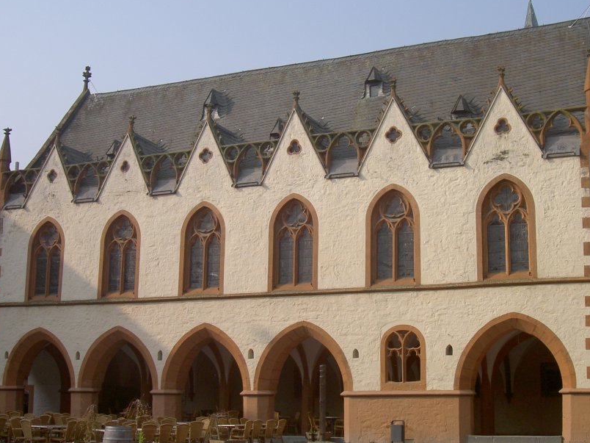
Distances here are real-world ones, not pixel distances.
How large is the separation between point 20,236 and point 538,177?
16583 millimetres

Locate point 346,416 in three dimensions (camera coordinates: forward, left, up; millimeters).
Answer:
(25935, -1363, -5198)

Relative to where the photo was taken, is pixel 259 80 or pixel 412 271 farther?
pixel 259 80

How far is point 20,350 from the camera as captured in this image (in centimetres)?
3072

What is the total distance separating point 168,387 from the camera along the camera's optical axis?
28.5 meters

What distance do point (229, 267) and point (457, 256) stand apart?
6.80 metres

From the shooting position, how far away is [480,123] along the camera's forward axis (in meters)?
26.0

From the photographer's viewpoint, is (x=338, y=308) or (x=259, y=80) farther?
(x=259, y=80)

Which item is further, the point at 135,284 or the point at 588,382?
the point at 135,284

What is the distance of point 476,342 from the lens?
24.7 metres

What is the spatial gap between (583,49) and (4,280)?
19.4 m

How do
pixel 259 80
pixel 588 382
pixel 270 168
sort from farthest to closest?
pixel 259 80, pixel 270 168, pixel 588 382

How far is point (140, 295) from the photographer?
95.8 ft

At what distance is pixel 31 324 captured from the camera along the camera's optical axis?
3063 cm

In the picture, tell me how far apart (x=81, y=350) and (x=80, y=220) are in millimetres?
4102

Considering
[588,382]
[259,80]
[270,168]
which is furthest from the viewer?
[259,80]

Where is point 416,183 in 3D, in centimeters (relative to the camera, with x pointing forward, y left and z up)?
(2631, -330, 104)

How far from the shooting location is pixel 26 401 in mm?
33337

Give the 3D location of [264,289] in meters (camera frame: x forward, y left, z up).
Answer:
(27.67, 0.86, -1.92)

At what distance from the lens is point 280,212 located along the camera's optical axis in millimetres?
27961

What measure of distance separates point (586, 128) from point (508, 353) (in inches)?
293

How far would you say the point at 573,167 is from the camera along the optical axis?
24583 mm

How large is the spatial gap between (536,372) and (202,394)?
36.5 feet
